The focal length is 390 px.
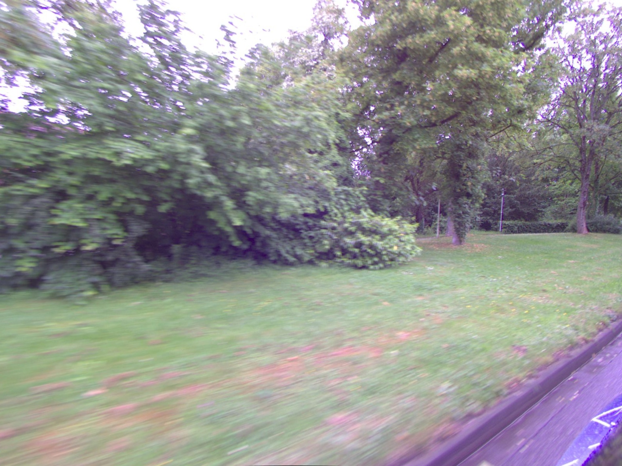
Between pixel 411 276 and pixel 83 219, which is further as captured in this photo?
pixel 411 276

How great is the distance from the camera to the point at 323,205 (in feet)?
35.4

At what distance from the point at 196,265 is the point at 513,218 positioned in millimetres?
37749

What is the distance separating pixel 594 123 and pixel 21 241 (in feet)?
92.3

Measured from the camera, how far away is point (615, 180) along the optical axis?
3086 cm

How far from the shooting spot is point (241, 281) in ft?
25.7

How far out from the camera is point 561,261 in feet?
42.9

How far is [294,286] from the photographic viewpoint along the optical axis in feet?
24.4

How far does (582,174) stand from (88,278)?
3531 cm

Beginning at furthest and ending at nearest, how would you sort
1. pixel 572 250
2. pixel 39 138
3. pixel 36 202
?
pixel 572 250 > pixel 39 138 > pixel 36 202

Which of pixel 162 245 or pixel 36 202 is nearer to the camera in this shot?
pixel 36 202

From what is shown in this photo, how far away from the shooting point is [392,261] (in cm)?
1032

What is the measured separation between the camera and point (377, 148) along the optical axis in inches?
559

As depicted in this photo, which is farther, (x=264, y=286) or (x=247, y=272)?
(x=247, y=272)

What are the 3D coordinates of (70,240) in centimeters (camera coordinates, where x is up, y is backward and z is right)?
(-11, -604, -386)

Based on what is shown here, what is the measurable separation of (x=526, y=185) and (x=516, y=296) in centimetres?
3869

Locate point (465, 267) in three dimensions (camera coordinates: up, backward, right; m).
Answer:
(-0.90, -10.64, 4.17)

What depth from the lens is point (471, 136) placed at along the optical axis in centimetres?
1652

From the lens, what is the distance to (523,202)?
1506 inches

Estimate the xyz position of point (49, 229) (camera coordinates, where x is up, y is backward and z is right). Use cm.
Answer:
(6, -599, -417)

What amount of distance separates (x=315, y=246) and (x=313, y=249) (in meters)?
0.20

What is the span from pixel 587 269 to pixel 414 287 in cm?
678

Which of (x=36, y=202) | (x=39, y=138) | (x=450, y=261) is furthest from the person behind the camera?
(x=450, y=261)
